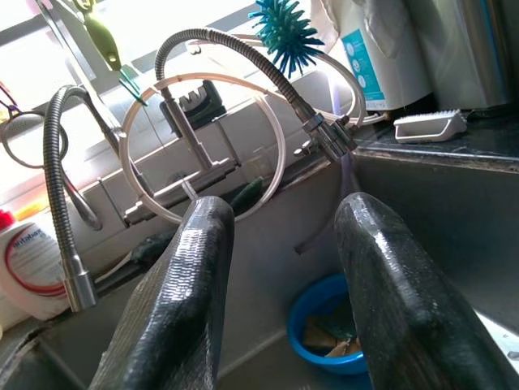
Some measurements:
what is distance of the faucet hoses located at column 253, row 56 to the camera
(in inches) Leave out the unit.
13

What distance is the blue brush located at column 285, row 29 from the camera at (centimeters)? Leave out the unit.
34

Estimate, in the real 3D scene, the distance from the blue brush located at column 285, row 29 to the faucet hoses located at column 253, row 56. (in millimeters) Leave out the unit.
46

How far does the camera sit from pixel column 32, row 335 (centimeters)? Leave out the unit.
43

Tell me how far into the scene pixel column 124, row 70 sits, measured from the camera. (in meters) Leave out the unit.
0.43

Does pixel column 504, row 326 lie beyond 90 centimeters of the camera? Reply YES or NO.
NO

